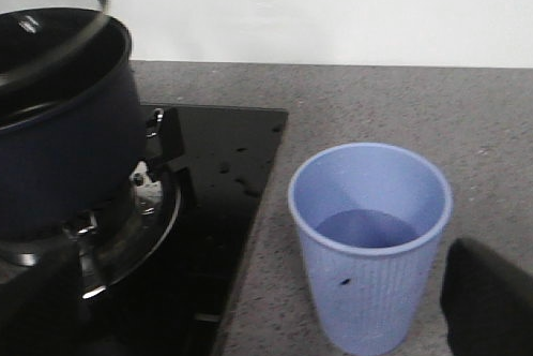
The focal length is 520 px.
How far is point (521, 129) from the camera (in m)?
0.48
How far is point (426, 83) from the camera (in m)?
0.55
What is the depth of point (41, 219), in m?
0.32
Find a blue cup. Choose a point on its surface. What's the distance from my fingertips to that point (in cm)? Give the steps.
Where the fingertips would meet: pixel (272, 279), depth ≈ 11.7 cm
Blue cup: pixel (370, 204), depth ≈ 32.1 cm
Forward = object depth - fingertip depth = 32.1 - 11.7 = 20.4 cm
Right of the fingertips ≈ 6.1 cm
Down from the fingertips ≈ 0.9 cm
Total distance = sqrt(forward^2 + right^2 + down^2) = sqrt(20.4^2 + 6.1^2 + 0.9^2) = 21.3 cm
